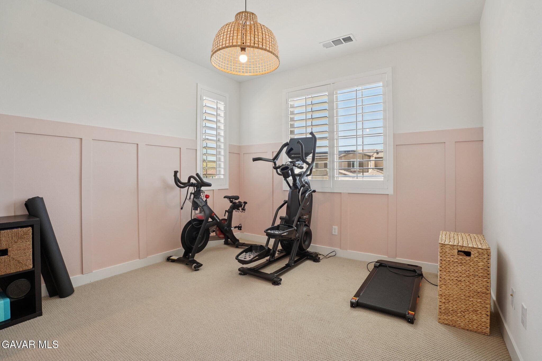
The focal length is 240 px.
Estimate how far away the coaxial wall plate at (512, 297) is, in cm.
152.3
